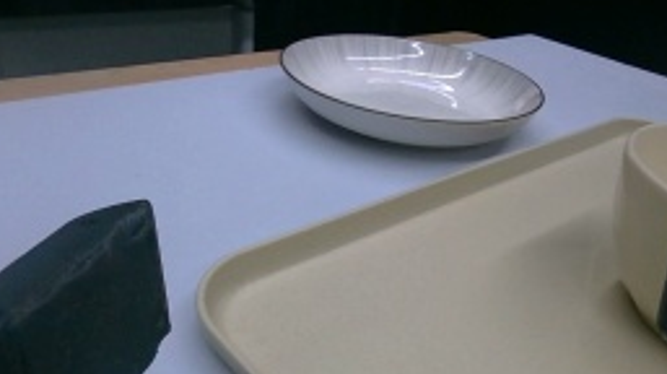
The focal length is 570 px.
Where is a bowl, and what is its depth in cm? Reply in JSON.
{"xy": [421, 94], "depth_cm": 43.3}
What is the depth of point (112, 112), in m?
0.35
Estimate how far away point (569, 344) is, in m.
0.22
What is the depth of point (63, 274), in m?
0.07
